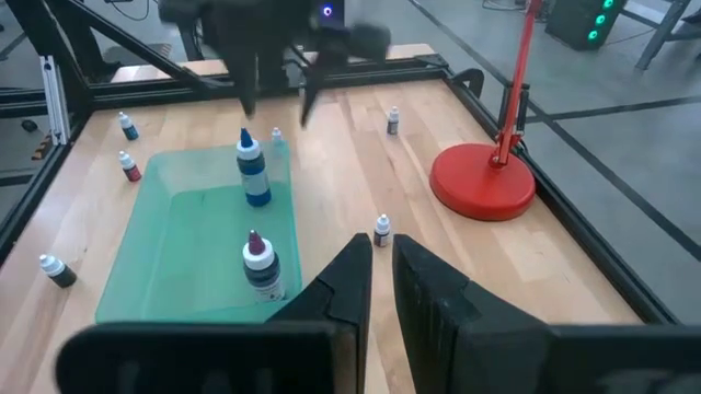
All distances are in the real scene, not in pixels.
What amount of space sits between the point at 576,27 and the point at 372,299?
393.6cm

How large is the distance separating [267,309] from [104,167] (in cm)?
39.0

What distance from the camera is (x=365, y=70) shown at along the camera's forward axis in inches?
30.38

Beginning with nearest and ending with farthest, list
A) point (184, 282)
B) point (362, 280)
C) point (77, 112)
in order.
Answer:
point (362, 280) → point (184, 282) → point (77, 112)

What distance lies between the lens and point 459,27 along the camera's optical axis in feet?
11.722

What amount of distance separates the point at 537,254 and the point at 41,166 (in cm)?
72.8

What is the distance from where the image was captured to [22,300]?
39.0 cm

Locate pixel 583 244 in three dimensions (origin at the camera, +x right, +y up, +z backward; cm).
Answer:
(29.7, -6.0, -44.6)

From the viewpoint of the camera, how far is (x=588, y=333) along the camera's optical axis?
0.035 metres

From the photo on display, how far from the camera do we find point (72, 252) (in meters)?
0.438

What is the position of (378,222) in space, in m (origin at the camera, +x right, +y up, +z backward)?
(0.037, -0.030, -0.428)

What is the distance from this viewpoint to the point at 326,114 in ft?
2.218

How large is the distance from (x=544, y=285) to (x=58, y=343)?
1.717ft

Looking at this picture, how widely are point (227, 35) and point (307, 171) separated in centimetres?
27.9

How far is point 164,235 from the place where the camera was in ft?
1.504

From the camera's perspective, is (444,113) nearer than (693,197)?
Yes

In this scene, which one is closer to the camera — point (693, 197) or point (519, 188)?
point (519, 188)

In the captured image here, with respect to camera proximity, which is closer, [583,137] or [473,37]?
[583,137]

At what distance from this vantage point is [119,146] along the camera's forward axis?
0.596 metres

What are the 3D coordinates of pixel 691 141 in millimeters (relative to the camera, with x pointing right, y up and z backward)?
(2196, 354, -2258)

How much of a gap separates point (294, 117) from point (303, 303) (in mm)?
630

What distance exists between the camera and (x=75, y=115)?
64.4cm

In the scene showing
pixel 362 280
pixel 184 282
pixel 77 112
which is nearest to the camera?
pixel 362 280
